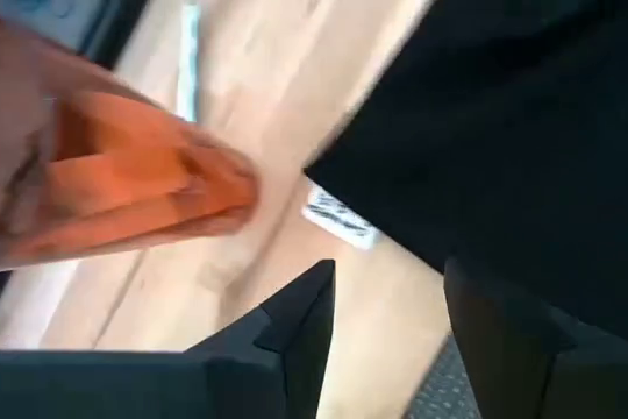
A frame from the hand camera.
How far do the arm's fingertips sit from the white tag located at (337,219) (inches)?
5.7

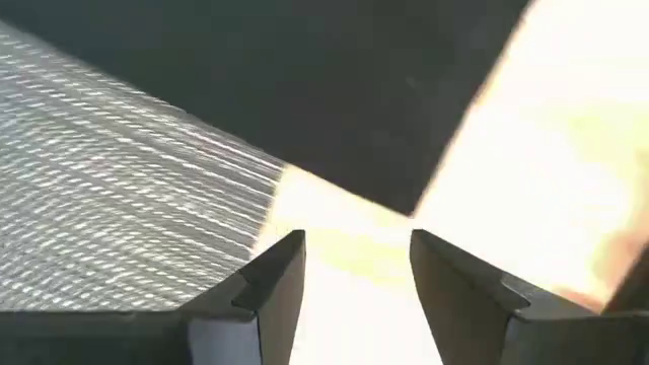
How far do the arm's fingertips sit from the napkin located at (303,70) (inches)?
3.1

